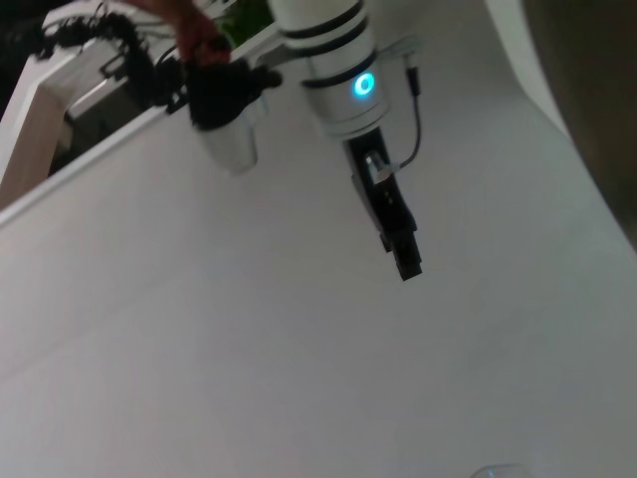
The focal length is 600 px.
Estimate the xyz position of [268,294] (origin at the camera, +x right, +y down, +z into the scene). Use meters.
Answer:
(-0.050, 0.060, 0.694)

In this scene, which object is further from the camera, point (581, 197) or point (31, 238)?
point (31, 238)

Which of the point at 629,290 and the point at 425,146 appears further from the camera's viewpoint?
the point at 425,146

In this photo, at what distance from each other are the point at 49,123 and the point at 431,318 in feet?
3.132

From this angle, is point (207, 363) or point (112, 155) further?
point (112, 155)

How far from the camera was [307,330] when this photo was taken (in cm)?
64.6

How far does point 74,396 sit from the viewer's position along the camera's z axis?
750 mm

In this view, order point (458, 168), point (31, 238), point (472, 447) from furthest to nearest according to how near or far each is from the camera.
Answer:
1. point (31, 238)
2. point (458, 168)
3. point (472, 447)

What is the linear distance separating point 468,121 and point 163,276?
1.381ft

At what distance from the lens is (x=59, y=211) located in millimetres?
965

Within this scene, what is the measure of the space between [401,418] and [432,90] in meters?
0.395

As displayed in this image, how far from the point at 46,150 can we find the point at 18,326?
467 mm

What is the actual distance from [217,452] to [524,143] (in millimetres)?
449

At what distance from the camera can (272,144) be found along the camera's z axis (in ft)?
2.695

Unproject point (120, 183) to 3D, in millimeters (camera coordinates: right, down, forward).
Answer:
(-291, -89, 931)

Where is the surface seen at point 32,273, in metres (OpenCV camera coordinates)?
(-0.418, 0.047, 0.915)

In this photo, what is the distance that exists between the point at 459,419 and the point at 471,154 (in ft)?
0.939

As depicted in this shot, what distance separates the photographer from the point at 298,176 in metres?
0.769

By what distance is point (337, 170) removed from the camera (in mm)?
743

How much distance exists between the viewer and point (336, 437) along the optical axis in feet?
1.872

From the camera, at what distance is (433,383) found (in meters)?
0.555

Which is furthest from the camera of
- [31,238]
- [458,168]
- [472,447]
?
[31,238]

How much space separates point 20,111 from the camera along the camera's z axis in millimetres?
1186
